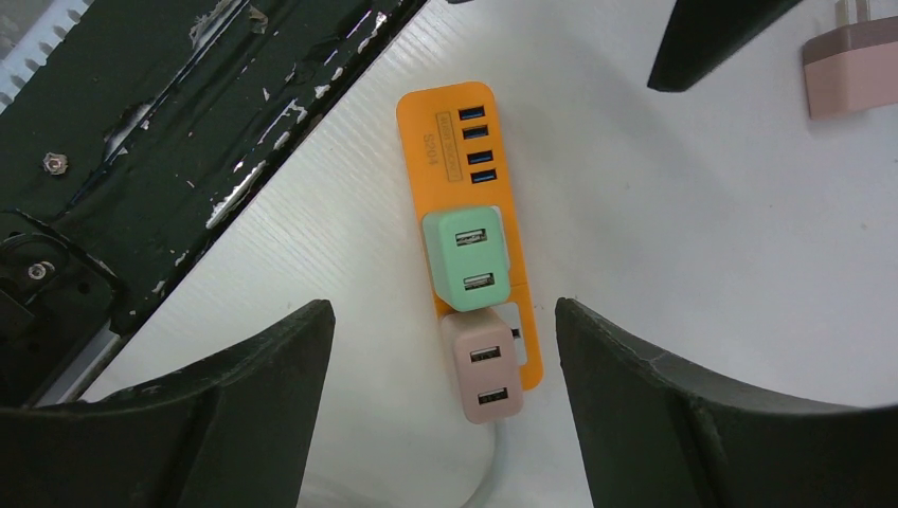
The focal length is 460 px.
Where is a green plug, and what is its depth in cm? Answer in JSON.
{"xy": [463, 230], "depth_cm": 17.9}
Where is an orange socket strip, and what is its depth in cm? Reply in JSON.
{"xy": [434, 131], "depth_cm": 22.1}
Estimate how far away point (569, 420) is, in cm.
27.2
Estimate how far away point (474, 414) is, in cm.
18.7
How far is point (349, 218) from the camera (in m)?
0.251
